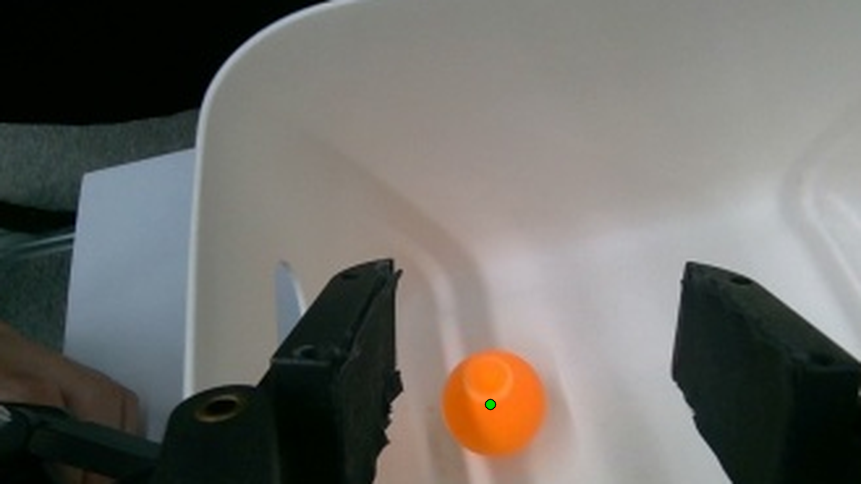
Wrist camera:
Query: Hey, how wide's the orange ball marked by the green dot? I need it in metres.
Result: 0.040
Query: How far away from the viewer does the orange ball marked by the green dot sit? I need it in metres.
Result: 0.216
